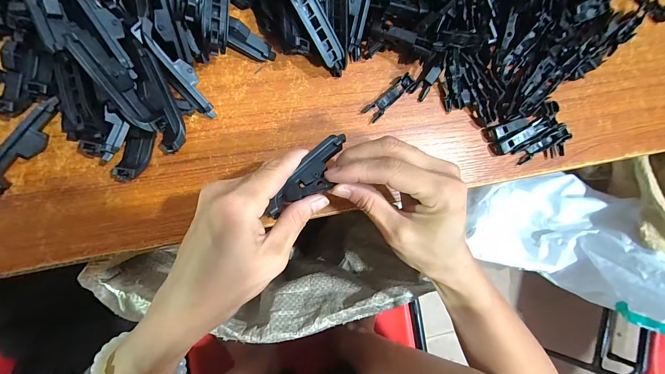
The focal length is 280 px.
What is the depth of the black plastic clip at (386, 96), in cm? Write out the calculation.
Edges: (363, 113), (408, 72)
Real size ~ 5.5 cm
Apparent size = sqrt((408 - 363)**2 + (113 - 72)**2) = 61 px
Distance = focal length * real size / apparent size = 280 * 5.5 / 61 = 25.2 cm
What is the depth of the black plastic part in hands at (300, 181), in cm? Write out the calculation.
Edges: (346, 138), (267, 216)
Real size ~ 7.5 cm
Apparent size = sqrt((346 - 267)**2 + (216 - 138)**2) = 111 px
Distance = focal length * real size / apparent size = 280 * 7.5 / 111 = 18.9 cm
